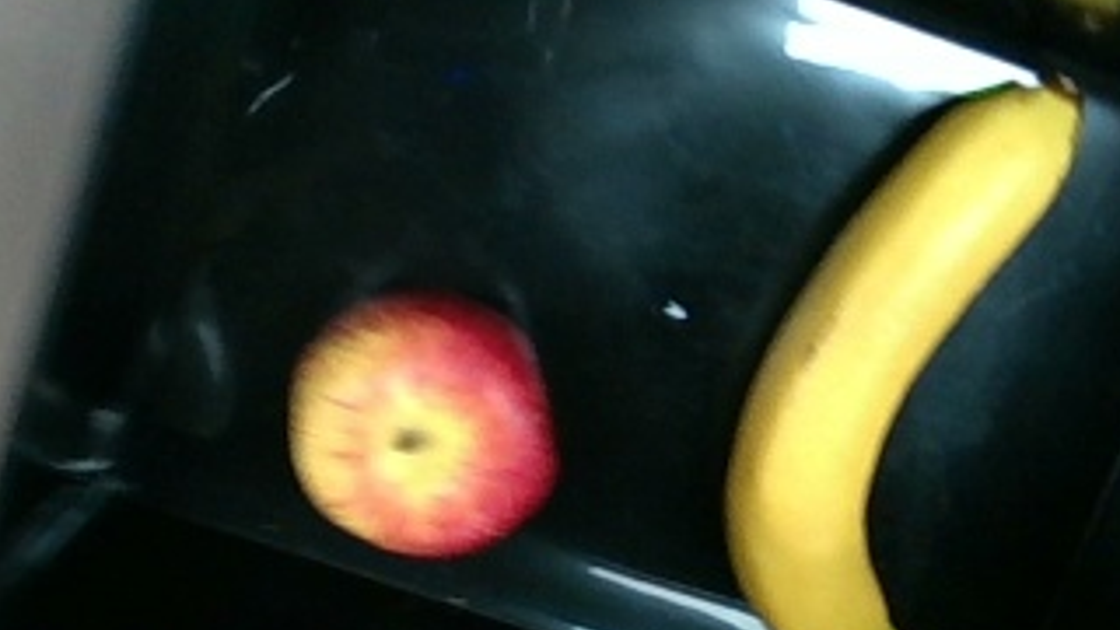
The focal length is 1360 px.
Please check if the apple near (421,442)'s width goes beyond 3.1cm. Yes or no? yes
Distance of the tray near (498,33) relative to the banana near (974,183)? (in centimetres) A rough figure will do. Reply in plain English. From the banana near (974,183) to the tray near (498,33) it is 14cm.
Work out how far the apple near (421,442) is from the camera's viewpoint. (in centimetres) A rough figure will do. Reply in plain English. Measured from the camera, the apple near (421,442) is 35cm away.
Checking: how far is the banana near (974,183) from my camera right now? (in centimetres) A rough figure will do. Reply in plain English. The banana near (974,183) appears at a camera distance of 37cm.
